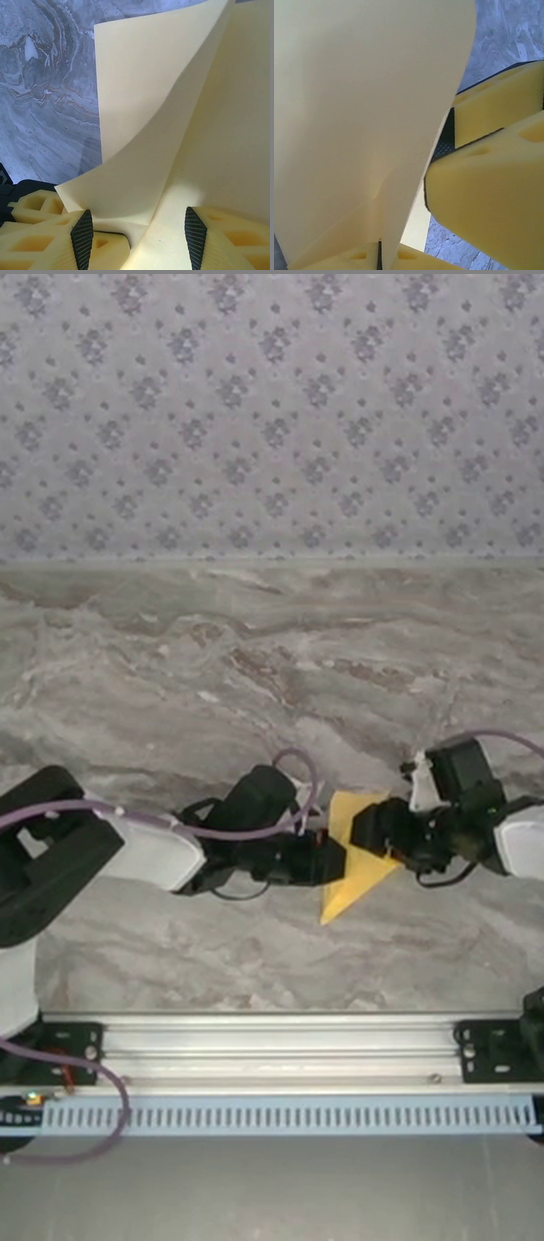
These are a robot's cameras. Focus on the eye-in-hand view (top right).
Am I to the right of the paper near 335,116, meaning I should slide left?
Yes
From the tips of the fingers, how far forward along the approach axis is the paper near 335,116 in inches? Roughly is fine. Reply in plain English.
Around 1 inch forward.
